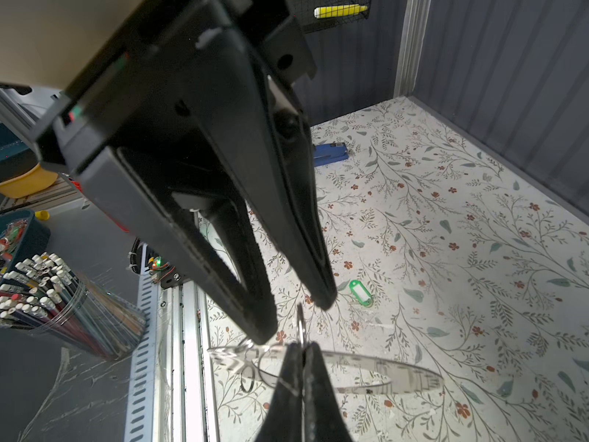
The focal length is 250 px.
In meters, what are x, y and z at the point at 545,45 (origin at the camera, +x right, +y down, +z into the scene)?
(0.474, -0.310, 0.441)

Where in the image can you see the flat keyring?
[411, 376]

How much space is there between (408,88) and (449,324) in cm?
72.7

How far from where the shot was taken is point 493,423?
30.6 centimetres

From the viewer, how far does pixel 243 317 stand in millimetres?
88

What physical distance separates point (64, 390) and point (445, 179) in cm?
80.5

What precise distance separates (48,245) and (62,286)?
42.4 centimetres

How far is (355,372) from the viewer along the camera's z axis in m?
0.364

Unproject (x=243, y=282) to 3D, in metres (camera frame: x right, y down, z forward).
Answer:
(-0.021, 0.024, 0.107)

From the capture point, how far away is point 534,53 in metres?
0.461

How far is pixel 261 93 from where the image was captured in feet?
0.232

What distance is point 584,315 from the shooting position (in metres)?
0.354

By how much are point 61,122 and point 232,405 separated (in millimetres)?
398

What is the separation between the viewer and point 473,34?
560mm

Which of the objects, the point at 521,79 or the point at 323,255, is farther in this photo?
the point at 521,79

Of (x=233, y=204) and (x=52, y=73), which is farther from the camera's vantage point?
(x=233, y=204)

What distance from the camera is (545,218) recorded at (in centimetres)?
45.6

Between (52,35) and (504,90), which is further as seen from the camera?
(504,90)
